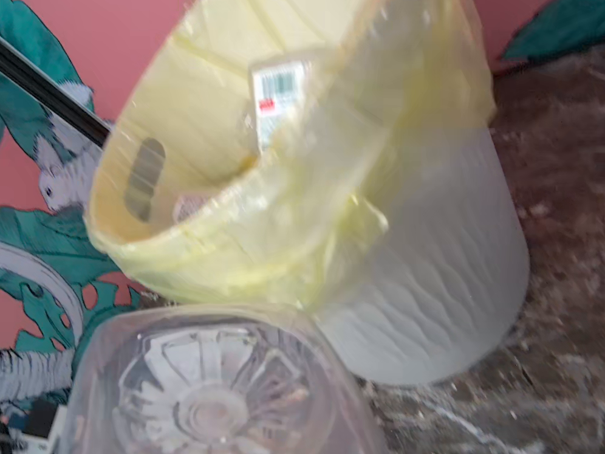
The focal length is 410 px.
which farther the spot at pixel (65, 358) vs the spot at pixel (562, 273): the spot at pixel (65, 358)
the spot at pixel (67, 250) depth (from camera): 70.2 cm
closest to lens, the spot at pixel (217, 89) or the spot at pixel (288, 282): the spot at pixel (288, 282)
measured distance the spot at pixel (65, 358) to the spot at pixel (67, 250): 18.8 cm
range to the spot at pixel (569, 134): 44.8 cm
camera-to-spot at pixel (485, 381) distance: 37.5 cm
